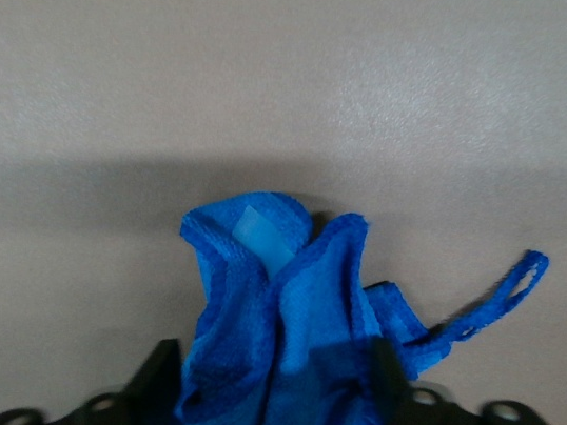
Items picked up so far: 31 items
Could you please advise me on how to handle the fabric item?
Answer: Grip a thick fold of it firmly and lift slowly, so that its loose loop doesn't snag on anything.
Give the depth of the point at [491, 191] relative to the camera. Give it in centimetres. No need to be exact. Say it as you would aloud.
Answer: fifteen centimetres
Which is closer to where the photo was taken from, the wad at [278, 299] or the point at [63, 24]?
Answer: the wad at [278, 299]
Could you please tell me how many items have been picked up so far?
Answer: So far, 31 items have been picked up.
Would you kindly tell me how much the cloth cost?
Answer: I'm afraid I can't tell the cloth's price from a photo.
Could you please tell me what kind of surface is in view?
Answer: A plain, smooth greyish-beige surface
